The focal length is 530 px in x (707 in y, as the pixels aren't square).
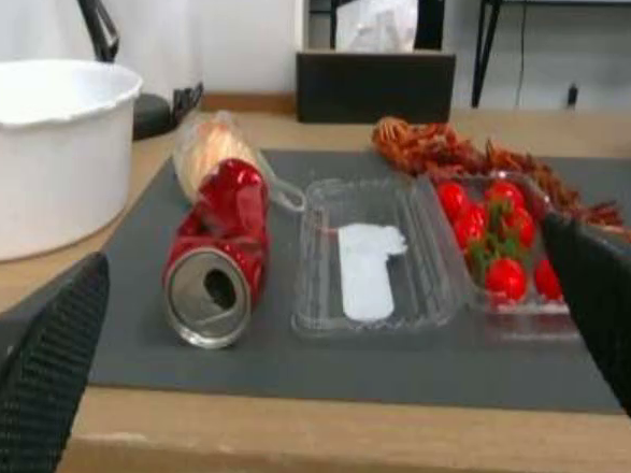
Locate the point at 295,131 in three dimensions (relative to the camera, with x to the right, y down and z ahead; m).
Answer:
(-0.030, -0.113, 0.752)

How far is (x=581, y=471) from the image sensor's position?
0.260m

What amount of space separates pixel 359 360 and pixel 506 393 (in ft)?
0.271

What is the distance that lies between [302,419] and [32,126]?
0.261 meters

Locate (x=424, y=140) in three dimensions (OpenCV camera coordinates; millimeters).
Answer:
(123, -83, 605)

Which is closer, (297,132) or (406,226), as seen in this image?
(406,226)

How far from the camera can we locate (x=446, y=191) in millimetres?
484

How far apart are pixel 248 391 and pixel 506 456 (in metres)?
0.135

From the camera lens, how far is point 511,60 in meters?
2.934

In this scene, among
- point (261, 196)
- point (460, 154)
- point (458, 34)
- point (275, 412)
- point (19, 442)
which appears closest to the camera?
point (19, 442)

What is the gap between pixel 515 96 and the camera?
9.837 feet

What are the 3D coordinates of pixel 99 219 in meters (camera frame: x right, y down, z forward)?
(-0.195, -0.011, 0.462)

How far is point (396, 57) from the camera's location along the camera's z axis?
767 millimetres

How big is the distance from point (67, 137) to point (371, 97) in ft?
1.588

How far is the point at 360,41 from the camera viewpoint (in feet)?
2.674

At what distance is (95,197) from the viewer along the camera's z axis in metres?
0.448

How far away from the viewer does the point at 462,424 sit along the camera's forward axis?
0.283 meters

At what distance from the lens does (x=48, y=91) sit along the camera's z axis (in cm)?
56.1

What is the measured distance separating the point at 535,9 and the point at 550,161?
2502 millimetres

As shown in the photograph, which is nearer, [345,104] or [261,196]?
[261,196]

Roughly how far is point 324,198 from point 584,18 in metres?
2.870

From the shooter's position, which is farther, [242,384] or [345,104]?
[345,104]

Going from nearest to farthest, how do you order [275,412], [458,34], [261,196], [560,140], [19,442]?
[19,442] < [275,412] < [261,196] < [560,140] < [458,34]
